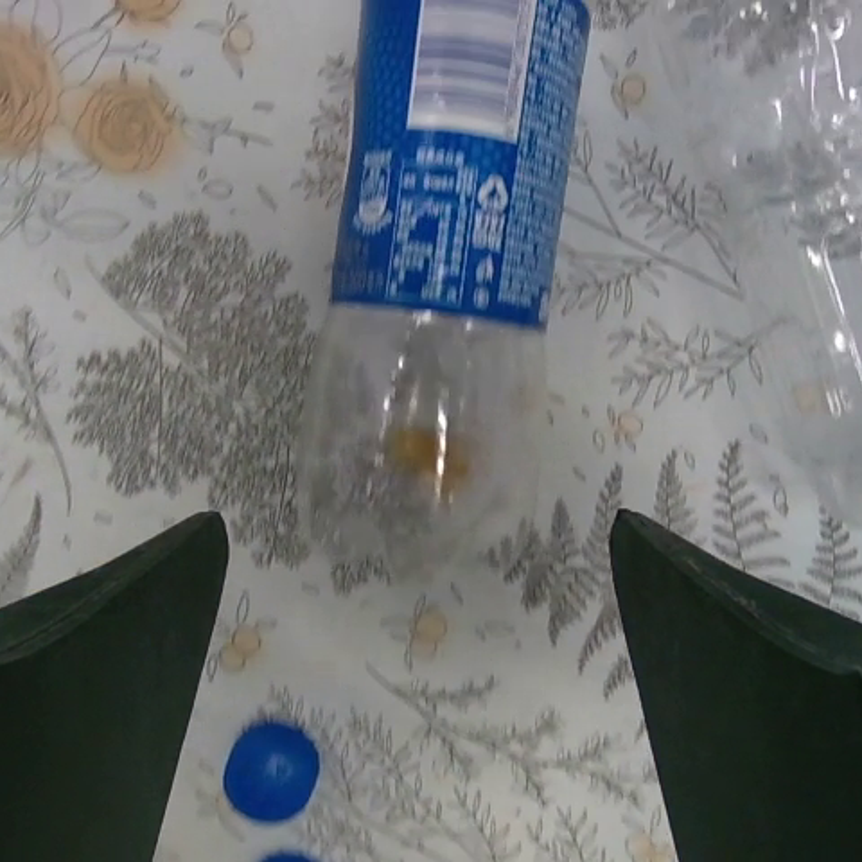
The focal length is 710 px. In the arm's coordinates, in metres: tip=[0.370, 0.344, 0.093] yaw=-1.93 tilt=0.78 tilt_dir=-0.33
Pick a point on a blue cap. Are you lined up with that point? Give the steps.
Blue cap: at (273, 758)
Where the gripper would land if lowered vertically: (427, 478)
Offset right in the picture ~ -0.049 m
Offset up in the picture ~ -0.090 m
Picture right, in the arm's axes = (cos(yaw), sin(yaw)) = (cos(-1.93), sin(-1.93)) = (-0.352, -0.936)
Picture up, in the arm's axes = (-sin(yaw), cos(yaw)) = (0.936, -0.352)
Move = offset right * picture right + offset up * picture up = -0.049 * (-0.352, -0.936) + (-0.090) * (0.936, -0.352) = (-0.067, 0.078) m
Target = tip + move = (0.370, 0.344) + (-0.067, 0.078) = (0.303, 0.422) m
Length of the move = sqrt((-0.067)**2 + 0.078**2) = 0.103 m
Lined up (within 0.02 m)? 0.103 >= 0.02, so no
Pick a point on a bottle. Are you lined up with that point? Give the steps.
Bottle: at (426, 387)
Where the gripper would land if lowered vertically: (427, 478)
Offset right in the picture ~ -0.001 m
Offset up in the picture ~ 0.028 m
Picture right, in the arm's axes = (cos(yaw), sin(yaw)) = (cos(-1.93), sin(-1.93)) = (-0.352, -0.936)
Picture up, in the arm's axes = (-sin(yaw), cos(yaw)) = (0.936, -0.352)
Move = offset right * picture right + offset up * picture up = -0.001 * (-0.352, -0.936) + 0.028 * (0.936, -0.352) = (0.027, -0.009) m
Target = tip + move = (0.370, 0.344) + (0.027, -0.009) = (0.397, 0.335) m
Length of the move = sqrt(0.027**2 + (-0.009)**2) = 0.028 m
Lined up (within 0.02 m)? 0.028 >= 0.02, so no
